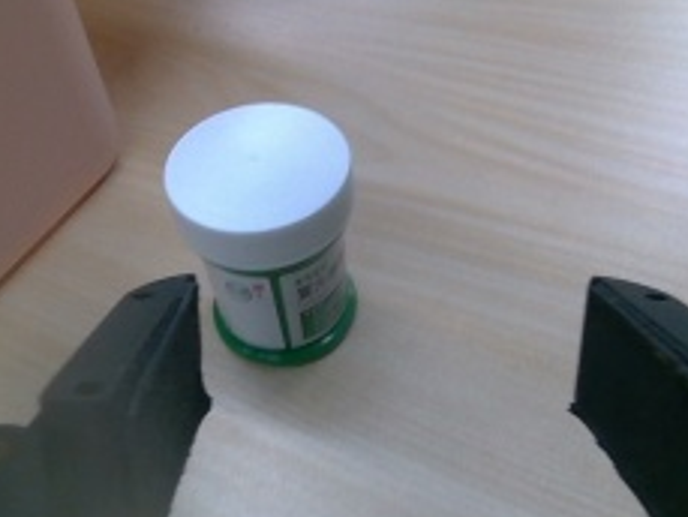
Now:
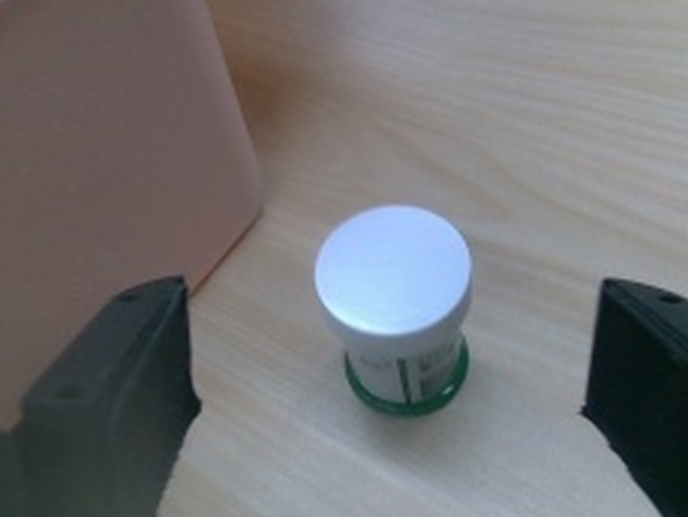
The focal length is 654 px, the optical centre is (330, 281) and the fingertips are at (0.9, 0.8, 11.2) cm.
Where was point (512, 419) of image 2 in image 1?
[407, 359]
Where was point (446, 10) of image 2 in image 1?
out of view
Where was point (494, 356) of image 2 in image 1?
[384, 296]
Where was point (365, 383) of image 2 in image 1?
[237, 330]
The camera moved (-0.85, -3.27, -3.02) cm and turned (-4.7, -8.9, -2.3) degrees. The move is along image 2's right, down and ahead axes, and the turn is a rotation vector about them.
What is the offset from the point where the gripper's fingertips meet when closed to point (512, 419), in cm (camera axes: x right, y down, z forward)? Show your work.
Same point in image 1: (407, 359)
Lens distortion: small
Corrected for the turn = (407, 359) rotated by (4.7, 8.9, 2.3) degrees = (510, 312)
Shift in y = 312 - 419 = -107 px
Pixels from centre = 312 - 281 = 31 px
Depth = (focal length * move down - pixels from centre * move ahead) / shift = (654 * (-3.27) - 31 * (-3.02)) / (-107) = (-2138.58 - (-93.62)) / (-107) = -2044.96 / (-107) = 19.1 cm
Right of the camera = (x - centre x) * depth / focal length = (512 - 330) * 19.1 / 654 = 5.3 cm
Down from the camera = (y - centre y) * depth / focal length = (419 - 281) * 19.1 / 654 = 4.0 cm
From the fingertips = (right, down, depth) - fingertips = (5.3, 4.0, 19.1) - (0.9, 0.8, 11.2) = (4.4, 3.2, 7.9) cm
Between the fingers? no
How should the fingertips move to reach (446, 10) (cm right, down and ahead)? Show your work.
Same point in image 1: out of view, so can't triangulate
Depth: about 30.3 cm
Right of the camera = (x - centre x) * depth / focal length = (446 - 330) * 30.3 / 654 = 5.4 cm
Down from the camera = (y - centre y) * depth / focal length = (10 - 281) * 30.3 / 654 = -12.6 cm
From the fingertips = (right, down, depth) - fingertips = (5.4, -12.6, 30.3) - (0.9, 0.8, 11.2) = (4.5, -13.4, 19.1) cm
Between the fingers? no
